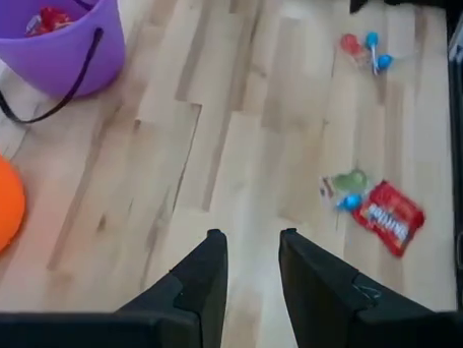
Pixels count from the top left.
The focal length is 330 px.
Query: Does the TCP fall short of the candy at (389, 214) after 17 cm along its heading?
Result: yes
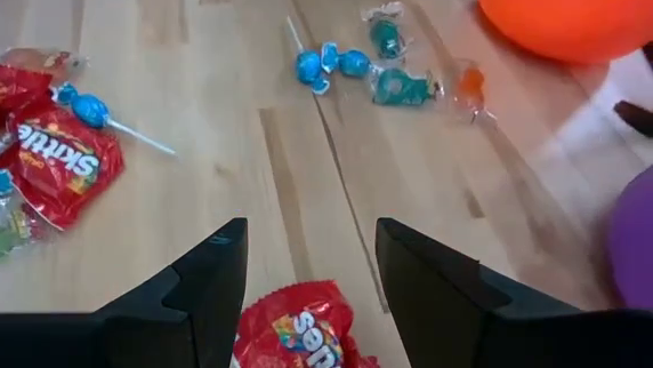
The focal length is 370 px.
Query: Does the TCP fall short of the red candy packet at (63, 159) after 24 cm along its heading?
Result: no
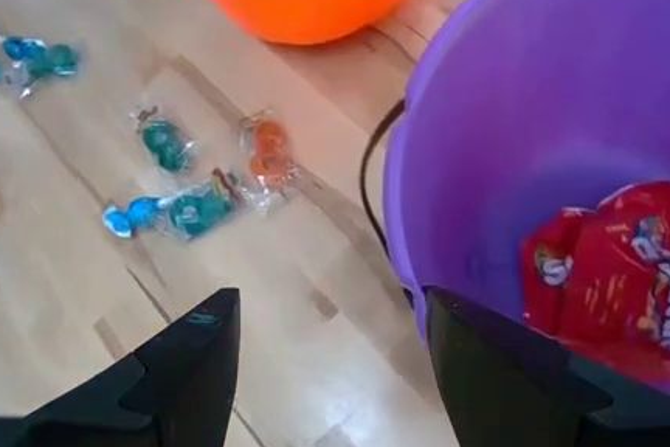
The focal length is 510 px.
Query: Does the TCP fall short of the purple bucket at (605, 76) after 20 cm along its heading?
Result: no
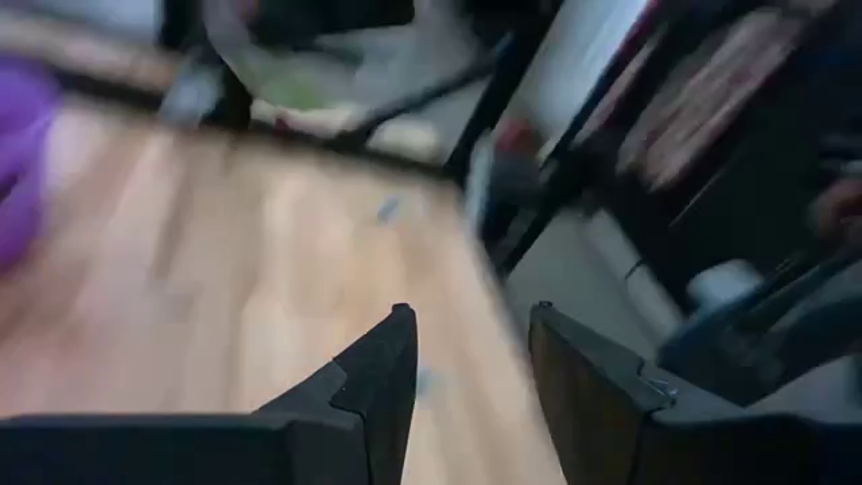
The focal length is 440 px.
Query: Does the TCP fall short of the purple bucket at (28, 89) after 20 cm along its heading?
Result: yes
